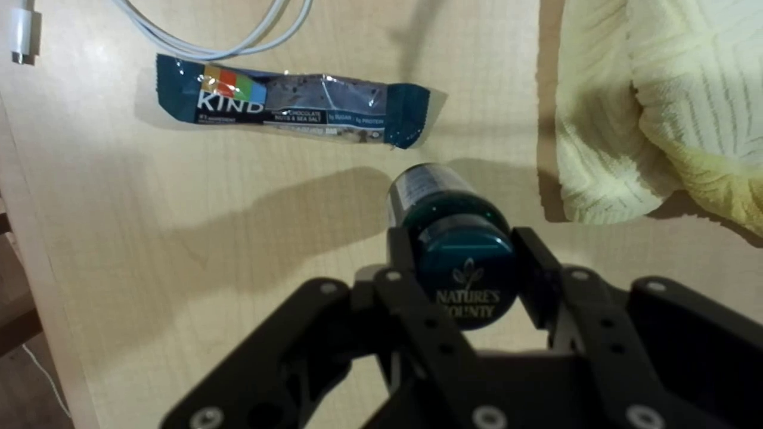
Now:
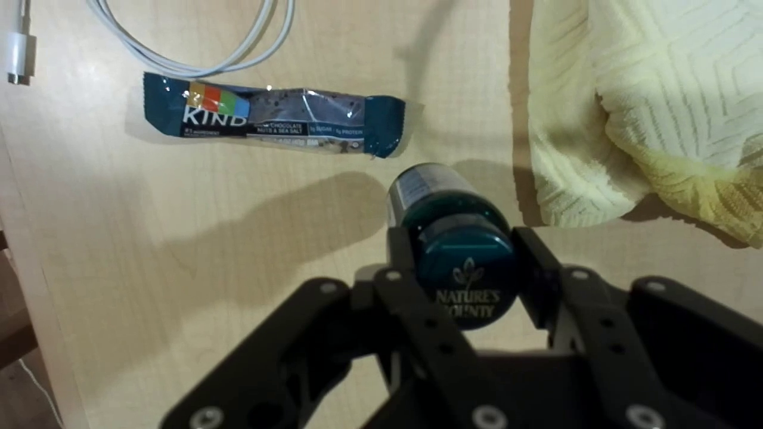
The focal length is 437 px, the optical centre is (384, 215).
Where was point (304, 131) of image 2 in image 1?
[323, 119]
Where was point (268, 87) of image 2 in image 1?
[285, 72]
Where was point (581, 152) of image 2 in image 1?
[611, 146]
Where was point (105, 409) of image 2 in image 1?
[112, 400]
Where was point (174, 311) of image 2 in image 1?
[184, 302]
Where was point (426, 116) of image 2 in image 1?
[449, 106]
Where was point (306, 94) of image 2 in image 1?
[326, 80]
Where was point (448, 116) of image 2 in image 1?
[472, 106]
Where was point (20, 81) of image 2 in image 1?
[25, 60]
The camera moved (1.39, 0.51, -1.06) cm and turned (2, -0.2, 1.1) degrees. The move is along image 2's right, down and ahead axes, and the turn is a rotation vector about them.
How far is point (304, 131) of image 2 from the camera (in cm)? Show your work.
Same point in image 1: (323, 119)
Lens distortion: small
Corrected for the turn = (323, 119) rotated by (-2, 0.2, -1.1) degrees = (323, 136)
Parallax in x = 323 − 304 = 19 px
Pixels from centre = 323 − 384 = -61 px
Depth = (focal length × move right − pixels from centre × move ahead) ÷ parallax = (437 × 1.39 − (-61) × (-1.06)) ÷ 19 = (607.43 − 64.66) ÷ 19 = 542.77 ÷ 19 = 28.6 cm
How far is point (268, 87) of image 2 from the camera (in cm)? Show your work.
Same point in image 1: (285, 72)
Lens distortion: small
Corrected for the turn = (285, 72) rotated by (-2, 0.2, -1.1) degrees = (285, 91)
Parallax in x = 285 − 268 = 17 px
Pixels from centre = 285 − 384 = -99 px
Depth = (focal length × move right − pixels from centre × move ahead) ÷ parallax = (437 × 1.39 − (-99) × (-1.06)) ÷ 17 = (607.43 − 104.94) ÷ 17 = 502.49 ÷ 17 = 29.6 cm
